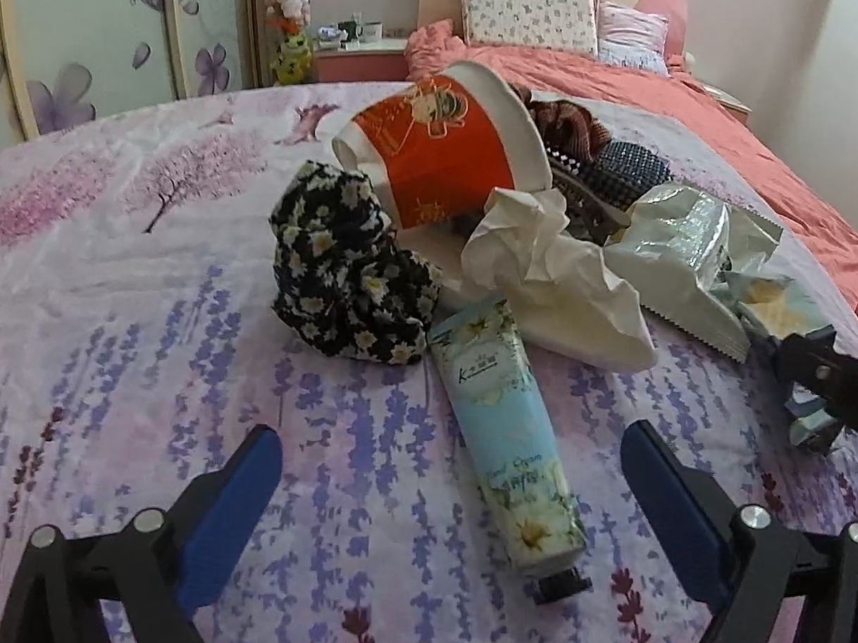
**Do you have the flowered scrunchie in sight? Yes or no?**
Yes

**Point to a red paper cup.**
(450, 151)

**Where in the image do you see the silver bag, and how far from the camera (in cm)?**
(682, 249), 20.2 centimetres

